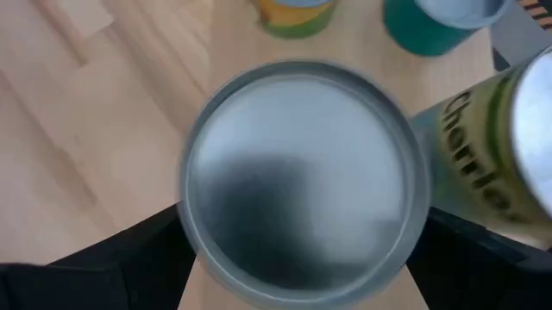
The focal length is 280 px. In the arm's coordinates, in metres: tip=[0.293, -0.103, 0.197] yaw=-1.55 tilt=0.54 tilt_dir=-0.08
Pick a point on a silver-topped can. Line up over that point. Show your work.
Silver-topped can: pixel (302, 176)
Going straight down, the gripper lands at: (302, 205)
Gap right in the image ~ -0.004 m
Gap up in the image ~ 0.008 m
Image right, in the arm's axes = (cos(yaw), sin(yaw)) = (cos(-1.55), sin(-1.55)) = (0.021, -1.000)
Image up, in the arm's axes = (-sin(yaw), cos(yaw)) = (1.000, 0.021)
Move = gap right * image right + gap up * image up = -0.004 * (0.021, -1.000) + 0.008 * (1.000, 0.021) = (0.008, 0.004) m
Goal = tip + move = (0.293, -0.103) + (0.008, 0.004) = (0.301, -0.099) m
Length of the move = sqrt(0.008**2 + 0.004**2) = 0.009 m
Lined up already (within 0.02 m)? 0.009 < 0.02, so yes
